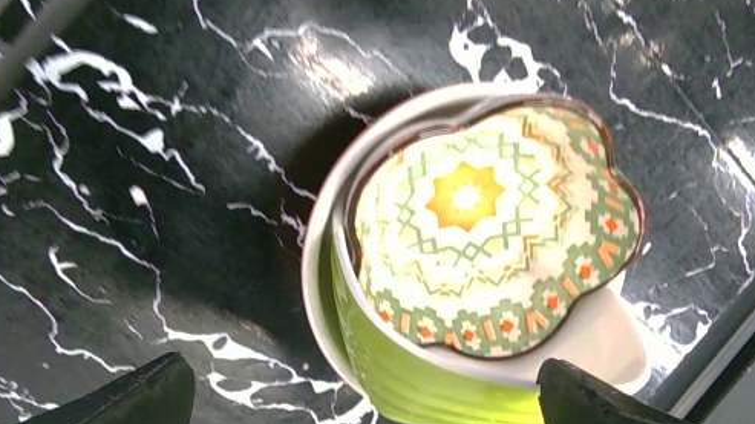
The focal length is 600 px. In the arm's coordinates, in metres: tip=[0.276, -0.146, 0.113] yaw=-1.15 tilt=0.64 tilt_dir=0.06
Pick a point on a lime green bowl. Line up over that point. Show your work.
Lime green bowl: at (412, 383)
Spot straight below the gripper: (350, 338)
Error right in the image: about 0.016 m
Error up in the image: about -0.011 m
Image right, in the arm's axes = (cos(yaw), sin(yaw)) = (cos(-1.15), sin(-1.15)) = (0.408, -0.913)
Image up, in the arm's axes = (-sin(yaw), cos(yaw)) = (0.913, 0.408)
Move = error right * image right + error up * image up = 0.016 * (0.408, -0.913) + (-0.011) * (0.913, 0.408) = (-0.004, -0.019) m
Target = tip + move = (0.276, -0.146) + (-0.004, -0.019) = (0.272, -0.165) m
Length of the move = sqrt((-0.004)^2 + (-0.019)^2) = 0.019 m
Lined up before moving (within 0.02 m)? 0.019 < 0.02, so yes
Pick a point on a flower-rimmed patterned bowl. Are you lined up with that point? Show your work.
Flower-rimmed patterned bowl: at (496, 230)
Spot straight below the gripper: (350, 338)
Error right in the image: about 0.067 m
Error up in the image: about 0.020 m
Image right, in the arm's axes = (cos(yaw), sin(yaw)) = (cos(-1.15), sin(-1.15)) = (0.408, -0.913)
Image up, in the arm's axes = (-sin(yaw), cos(yaw)) = (0.913, 0.408)
Move = error right * image right + error up * image up = 0.067 * (0.408, -0.913) + 0.020 * (0.913, 0.408) = (0.046, -0.053) m
Target = tip + move = (0.276, -0.146) + (0.046, -0.053) = (0.322, -0.199) m
Length of the move = sqrt(0.046^2 + (-0.053)^2) = 0.070 m
Lined up (within 0.02 m)? 0.070 >= 0.02, so no
